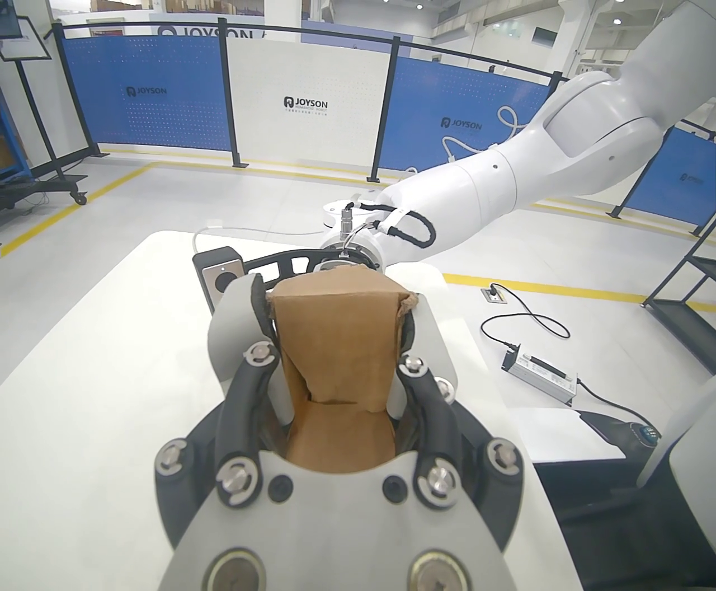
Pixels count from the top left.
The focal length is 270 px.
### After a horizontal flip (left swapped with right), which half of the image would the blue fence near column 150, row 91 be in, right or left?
right

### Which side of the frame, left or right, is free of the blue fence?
right

